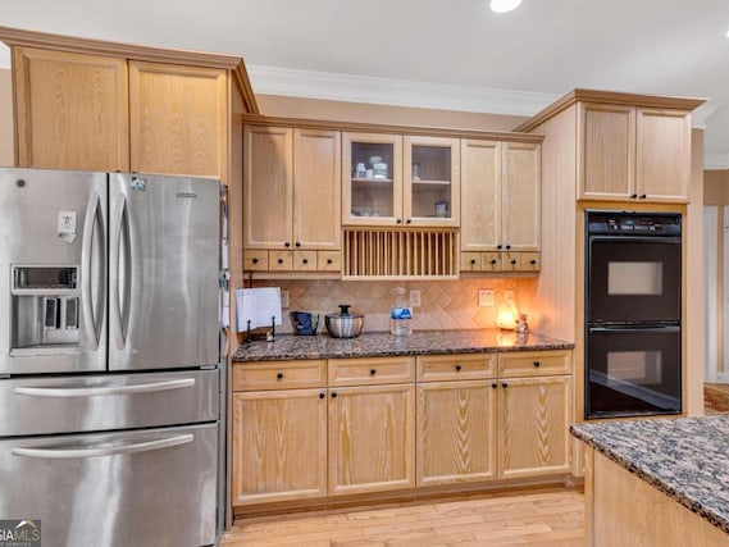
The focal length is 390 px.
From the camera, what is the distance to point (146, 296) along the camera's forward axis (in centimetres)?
178

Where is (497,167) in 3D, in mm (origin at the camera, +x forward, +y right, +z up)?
(2709, 942, 752)

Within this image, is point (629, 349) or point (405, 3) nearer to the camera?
point (405, 3)

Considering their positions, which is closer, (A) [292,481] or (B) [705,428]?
(B) [705,428]

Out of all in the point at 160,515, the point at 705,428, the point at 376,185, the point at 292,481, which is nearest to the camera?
the point at 705,428

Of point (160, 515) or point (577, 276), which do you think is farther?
point (577, 276)

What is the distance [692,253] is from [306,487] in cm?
358

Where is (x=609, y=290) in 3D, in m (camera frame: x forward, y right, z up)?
(2.44, 1.56, -0.11)

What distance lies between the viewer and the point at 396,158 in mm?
2628

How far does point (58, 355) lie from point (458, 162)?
250 cm

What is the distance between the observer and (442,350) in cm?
229

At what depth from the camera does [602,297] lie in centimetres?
243

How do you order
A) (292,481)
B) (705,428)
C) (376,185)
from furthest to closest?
(376,185), (292,481), (705,428)

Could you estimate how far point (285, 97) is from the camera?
2.81m

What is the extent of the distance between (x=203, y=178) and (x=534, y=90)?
256 centimetres

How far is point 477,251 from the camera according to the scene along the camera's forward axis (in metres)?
2.70

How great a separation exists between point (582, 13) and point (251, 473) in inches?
121

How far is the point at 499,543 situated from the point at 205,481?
1510mm

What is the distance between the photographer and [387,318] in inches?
116

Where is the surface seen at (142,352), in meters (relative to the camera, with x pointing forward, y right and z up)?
(1.78, -1.02, -0.36)

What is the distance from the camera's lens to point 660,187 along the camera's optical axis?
8.15 feet

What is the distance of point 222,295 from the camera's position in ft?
6.38

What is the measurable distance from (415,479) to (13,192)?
2461 mm
